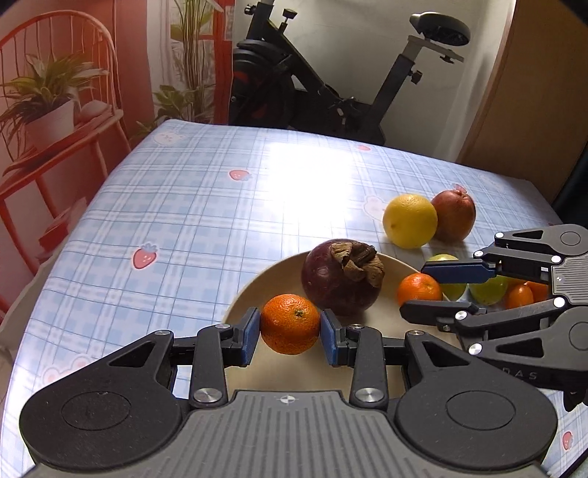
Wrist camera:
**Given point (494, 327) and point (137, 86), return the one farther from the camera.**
point (137, 86)

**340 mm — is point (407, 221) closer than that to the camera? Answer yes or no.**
yes

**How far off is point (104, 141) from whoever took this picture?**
586 mm

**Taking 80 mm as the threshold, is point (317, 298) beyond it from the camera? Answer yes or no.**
yes

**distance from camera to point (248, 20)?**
861 mm

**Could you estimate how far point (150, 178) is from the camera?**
318 mm

